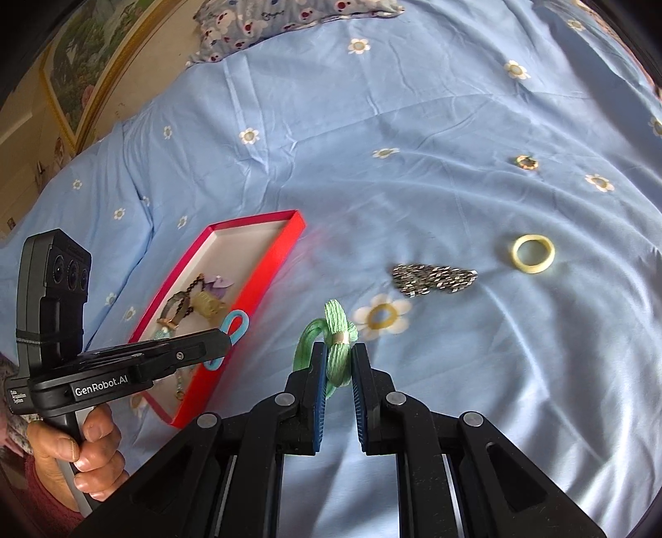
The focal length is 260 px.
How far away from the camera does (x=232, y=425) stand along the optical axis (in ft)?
0.23

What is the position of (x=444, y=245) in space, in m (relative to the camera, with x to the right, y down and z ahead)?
(0.096, -0.035, 0.211)

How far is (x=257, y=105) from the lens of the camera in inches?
18.39

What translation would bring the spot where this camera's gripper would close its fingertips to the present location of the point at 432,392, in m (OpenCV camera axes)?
(0.056, 0.027, 0.003)

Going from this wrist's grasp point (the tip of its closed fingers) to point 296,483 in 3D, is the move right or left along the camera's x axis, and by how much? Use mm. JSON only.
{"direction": "left", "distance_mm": 24}

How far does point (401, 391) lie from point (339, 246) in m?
0.17

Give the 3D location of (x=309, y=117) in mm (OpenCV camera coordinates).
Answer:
(-56, -355, 458)

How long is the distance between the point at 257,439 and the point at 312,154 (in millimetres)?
510

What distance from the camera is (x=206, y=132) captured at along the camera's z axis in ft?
1.67

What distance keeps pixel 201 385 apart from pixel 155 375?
9.5 cm

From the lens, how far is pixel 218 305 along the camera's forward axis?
10.41 inches

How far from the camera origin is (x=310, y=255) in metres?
0.28

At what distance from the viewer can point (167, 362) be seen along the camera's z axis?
0.12m

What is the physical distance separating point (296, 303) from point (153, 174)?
79.8 cm

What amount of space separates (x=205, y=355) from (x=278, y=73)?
601mm

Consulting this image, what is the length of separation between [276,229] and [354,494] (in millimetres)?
328

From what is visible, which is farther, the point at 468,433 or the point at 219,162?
the point at 219,162

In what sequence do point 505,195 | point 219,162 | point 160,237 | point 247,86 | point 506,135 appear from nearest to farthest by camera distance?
point 505,195 < point 506,135 < point 247,86 < point 219,162 < point 160,237

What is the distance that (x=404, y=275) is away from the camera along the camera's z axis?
0.691 feet

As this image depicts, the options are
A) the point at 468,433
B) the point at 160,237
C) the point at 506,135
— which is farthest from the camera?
the point at 160,237

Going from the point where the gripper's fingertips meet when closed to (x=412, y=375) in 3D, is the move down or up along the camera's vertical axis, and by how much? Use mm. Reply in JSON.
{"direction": "down", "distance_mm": 20}

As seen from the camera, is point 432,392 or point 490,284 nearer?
point 432,392

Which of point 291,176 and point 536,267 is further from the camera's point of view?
point 291,176

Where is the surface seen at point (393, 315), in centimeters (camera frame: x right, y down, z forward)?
(4.3, 2.4, 18.9)

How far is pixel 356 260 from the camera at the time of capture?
24.7cm

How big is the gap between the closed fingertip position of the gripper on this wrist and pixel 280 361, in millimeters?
83

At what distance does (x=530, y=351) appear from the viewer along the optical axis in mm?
119
